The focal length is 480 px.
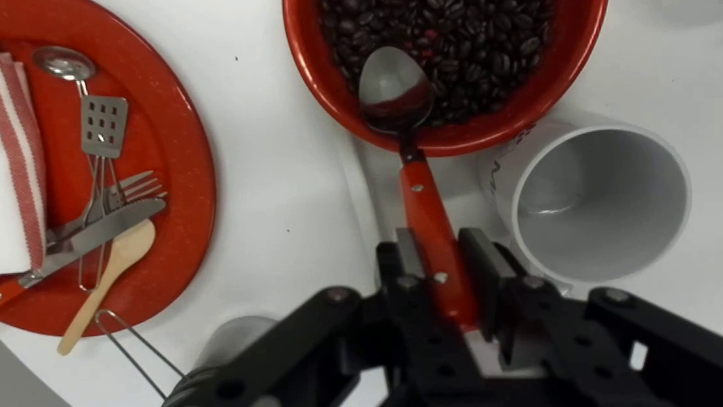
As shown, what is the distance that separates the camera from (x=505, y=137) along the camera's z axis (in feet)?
0.864

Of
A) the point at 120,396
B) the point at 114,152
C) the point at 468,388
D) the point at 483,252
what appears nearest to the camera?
the point at 468,388

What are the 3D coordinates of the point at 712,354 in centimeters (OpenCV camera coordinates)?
(7.3, 3.1, 10.1)

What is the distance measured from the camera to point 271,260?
0.358 m

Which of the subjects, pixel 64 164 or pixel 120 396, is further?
pixel 120 396

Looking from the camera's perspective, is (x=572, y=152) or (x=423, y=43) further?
(x=572, y=152)

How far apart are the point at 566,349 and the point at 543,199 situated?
9.47 inches

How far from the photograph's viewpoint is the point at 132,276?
0.356 meters

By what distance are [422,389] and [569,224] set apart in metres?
0.251

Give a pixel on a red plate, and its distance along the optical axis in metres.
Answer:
(190, 234), 0.338 metres

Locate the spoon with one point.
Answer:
(427, 201)

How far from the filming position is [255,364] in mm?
97

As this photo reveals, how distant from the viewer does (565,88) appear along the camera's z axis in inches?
9.89

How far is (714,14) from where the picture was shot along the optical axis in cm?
28.6

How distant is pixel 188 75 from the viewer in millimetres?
321

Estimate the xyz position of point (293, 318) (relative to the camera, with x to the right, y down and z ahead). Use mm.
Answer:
(-16, 27, 113)

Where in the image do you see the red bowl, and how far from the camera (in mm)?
[310,54], 259 mm

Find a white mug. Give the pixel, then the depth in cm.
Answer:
(602, 201), 29.3 cm

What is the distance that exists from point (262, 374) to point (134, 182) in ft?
0.960

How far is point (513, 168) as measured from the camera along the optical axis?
0.241 meters

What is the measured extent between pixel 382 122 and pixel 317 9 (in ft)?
0.256
